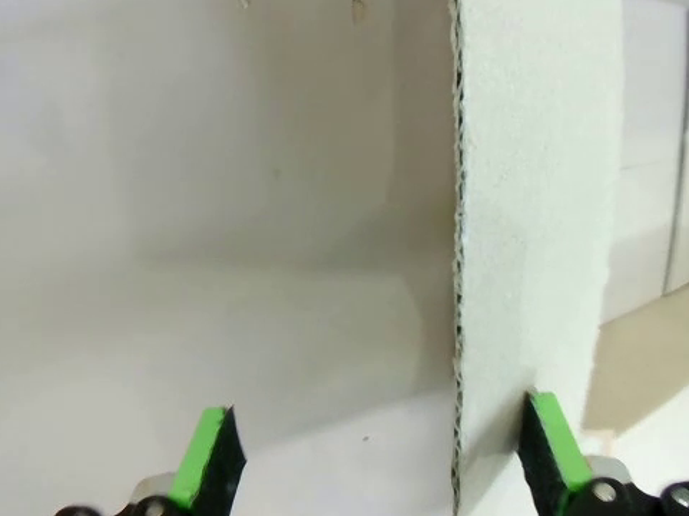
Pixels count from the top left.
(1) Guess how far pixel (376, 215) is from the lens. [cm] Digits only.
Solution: 26.7
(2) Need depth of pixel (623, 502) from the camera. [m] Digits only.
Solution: 0.086
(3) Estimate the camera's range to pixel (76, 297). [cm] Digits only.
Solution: 21.9
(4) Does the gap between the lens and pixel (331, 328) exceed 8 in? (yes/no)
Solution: yes
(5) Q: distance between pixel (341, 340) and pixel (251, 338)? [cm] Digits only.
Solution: 5.2
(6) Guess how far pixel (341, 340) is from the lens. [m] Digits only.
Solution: 0.285
